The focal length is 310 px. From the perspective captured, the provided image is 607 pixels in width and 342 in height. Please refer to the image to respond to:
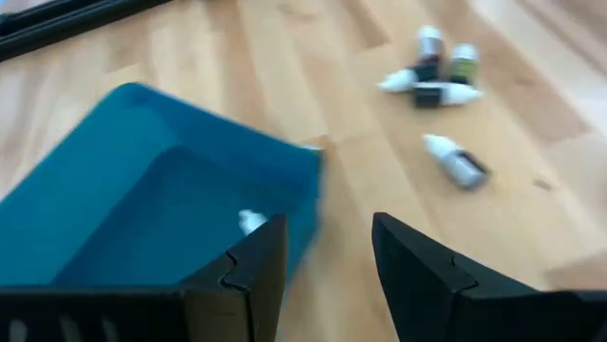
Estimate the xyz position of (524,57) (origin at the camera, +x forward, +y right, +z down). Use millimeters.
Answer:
(260, 186, -96)

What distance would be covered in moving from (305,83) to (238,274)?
9.95 inches

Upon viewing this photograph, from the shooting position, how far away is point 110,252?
24.3 cm

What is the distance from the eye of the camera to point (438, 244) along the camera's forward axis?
0.079 metres

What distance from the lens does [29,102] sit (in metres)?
0.364

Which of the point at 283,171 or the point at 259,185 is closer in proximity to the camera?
the point at 283,171

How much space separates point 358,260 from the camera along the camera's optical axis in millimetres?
205

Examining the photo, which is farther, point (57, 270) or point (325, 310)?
point (57, 270)

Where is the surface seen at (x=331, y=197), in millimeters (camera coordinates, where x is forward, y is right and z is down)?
(232, 21, 19)

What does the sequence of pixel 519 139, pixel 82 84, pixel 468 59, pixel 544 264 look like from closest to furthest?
pixel 544 264, pixel 519 139, pixel 468 59, pixel 82 84

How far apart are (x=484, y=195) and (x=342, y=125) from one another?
0.117 m

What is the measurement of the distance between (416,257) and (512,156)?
0.194 m

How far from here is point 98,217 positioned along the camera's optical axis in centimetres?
25.6

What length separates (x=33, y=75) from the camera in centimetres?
39.1

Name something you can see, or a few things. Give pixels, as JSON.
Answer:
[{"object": "small white cap", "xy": [250, 222]}]

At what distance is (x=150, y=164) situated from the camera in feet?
0.914

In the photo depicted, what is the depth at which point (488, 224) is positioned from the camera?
200 millimetres

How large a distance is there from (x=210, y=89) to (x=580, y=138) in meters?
0.312
